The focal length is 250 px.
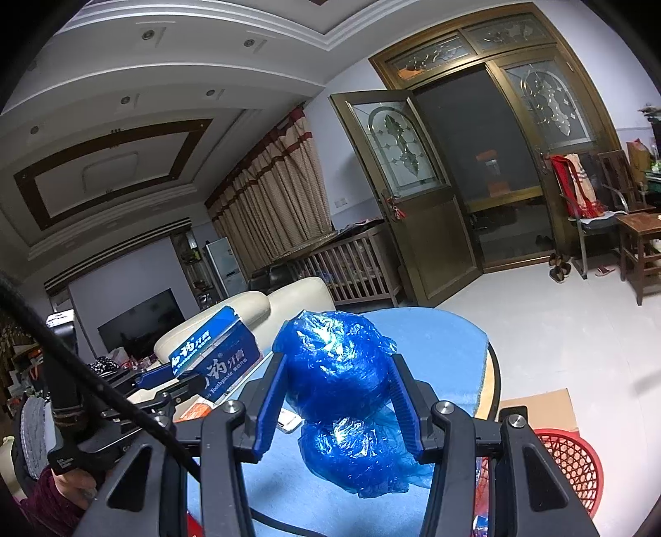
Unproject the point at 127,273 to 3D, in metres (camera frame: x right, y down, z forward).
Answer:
(-3.539, -0.291, 3.260)

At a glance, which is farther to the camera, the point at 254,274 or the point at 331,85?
the point at 254,274

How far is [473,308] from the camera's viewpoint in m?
1.807

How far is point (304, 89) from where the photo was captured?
2.290 metres

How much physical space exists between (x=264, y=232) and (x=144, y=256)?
2292 mm

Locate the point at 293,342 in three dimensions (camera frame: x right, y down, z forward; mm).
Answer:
(-20, 25, 123)

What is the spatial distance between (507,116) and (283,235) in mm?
3338

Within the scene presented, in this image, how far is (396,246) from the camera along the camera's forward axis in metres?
1.988

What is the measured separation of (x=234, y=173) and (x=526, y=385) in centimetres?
460.4

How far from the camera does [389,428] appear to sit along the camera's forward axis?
0.366 feet

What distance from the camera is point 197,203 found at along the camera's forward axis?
14.284ft

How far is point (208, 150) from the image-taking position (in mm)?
3101

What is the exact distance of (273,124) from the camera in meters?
2.956

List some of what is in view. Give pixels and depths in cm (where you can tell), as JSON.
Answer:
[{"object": "crumpled blue plastic bag", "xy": [339, 372], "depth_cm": 11.2}, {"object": "basket", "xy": [566, 459]}]

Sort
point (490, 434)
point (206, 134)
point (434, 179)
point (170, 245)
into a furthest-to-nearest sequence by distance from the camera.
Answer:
point (170, 245)
point (206, 134)
point (434, 179)
point (490, 434)

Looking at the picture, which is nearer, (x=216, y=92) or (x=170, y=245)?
(x=216, y=92)

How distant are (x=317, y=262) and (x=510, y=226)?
6.983ft

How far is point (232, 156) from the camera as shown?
3.440 meters
